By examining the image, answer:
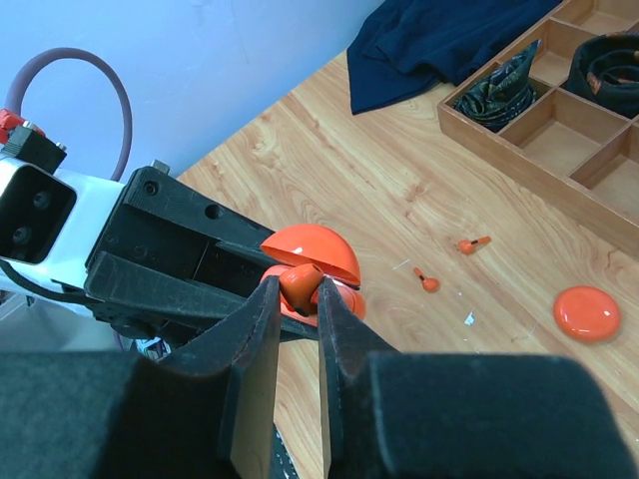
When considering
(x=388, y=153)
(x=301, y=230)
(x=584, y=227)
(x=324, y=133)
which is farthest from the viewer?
(x=324, y=133)

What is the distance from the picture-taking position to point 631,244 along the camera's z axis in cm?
34.6

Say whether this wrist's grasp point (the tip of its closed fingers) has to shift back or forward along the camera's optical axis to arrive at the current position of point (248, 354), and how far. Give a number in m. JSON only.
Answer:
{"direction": "back", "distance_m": 0.071}

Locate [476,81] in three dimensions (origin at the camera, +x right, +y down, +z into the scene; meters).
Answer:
(0.193, -0.187, 0.464)

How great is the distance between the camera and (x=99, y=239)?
19.2 centimetres

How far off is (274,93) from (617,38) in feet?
1.575

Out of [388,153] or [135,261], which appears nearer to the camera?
[135,261]

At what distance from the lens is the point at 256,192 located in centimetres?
58.1

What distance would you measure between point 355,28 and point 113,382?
2.478ft

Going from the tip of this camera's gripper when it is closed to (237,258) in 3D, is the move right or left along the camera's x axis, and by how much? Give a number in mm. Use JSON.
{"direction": "left", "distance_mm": 40}

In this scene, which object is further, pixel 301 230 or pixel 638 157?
pixel 638 157

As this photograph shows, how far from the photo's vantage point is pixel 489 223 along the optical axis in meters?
0.423

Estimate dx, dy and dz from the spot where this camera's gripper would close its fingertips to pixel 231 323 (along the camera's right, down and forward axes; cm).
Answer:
(-1.5, 0.2, -5.1)

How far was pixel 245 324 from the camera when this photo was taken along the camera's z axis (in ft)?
0.319

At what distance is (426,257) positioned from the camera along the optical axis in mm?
431

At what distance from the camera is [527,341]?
355mm

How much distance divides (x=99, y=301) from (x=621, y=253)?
0.430 meters

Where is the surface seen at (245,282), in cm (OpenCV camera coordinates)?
(-4.2, 2.7, 23.0)

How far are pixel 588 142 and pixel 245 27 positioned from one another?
0.492 metres

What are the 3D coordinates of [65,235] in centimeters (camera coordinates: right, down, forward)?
(-12.5, -0.1, 19.1)

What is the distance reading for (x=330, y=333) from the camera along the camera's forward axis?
9.1cm

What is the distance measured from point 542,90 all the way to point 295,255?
41.1 cm

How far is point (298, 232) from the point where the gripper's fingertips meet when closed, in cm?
2.6

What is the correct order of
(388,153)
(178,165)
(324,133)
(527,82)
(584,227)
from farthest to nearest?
1. (178,165)
2. (324,133)
3. (388,153)
4. (527,82)
5. (584,227)

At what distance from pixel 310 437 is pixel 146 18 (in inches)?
22.08

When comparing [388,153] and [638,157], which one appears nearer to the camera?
[638,157]

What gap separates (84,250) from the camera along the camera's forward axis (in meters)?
0.191
